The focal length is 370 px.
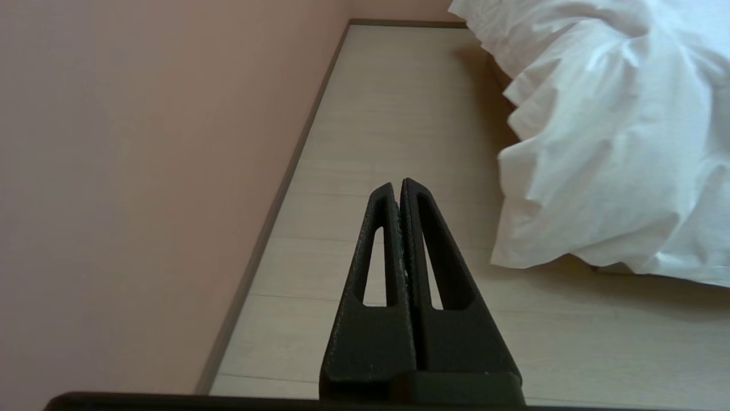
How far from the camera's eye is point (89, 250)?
1.314 feet

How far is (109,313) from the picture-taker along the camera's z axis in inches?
17.07

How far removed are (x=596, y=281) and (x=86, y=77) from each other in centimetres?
104.5

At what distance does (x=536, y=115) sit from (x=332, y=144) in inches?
34.11

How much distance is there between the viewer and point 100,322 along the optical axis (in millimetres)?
422

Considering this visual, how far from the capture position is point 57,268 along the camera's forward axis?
360 mm

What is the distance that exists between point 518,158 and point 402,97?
1.141 metres

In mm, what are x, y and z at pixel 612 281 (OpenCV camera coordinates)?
(600, 176, 905)

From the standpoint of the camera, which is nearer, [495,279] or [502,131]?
[495,279]

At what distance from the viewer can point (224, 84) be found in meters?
0.712

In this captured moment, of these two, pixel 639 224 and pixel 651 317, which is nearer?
pixel 639 224

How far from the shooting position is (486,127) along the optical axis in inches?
58.47

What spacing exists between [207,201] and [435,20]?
2376mm

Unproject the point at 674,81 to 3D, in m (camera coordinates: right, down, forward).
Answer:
(0.459, -0.190, 0.552)

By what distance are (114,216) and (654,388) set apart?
3.146ft

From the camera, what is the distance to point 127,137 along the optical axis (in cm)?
45.0

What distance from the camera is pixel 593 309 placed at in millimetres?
849

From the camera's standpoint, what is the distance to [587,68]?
57.6 centimetres

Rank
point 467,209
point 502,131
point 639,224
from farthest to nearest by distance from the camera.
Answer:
point 502,131
point 467,209
point 639,224

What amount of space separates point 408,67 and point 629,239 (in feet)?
5.073

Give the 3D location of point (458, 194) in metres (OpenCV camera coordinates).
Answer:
(0.287, -0.046, 1.165)

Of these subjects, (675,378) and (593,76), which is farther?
(675,378)

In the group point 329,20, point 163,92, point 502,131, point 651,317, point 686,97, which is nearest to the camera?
point 163,92
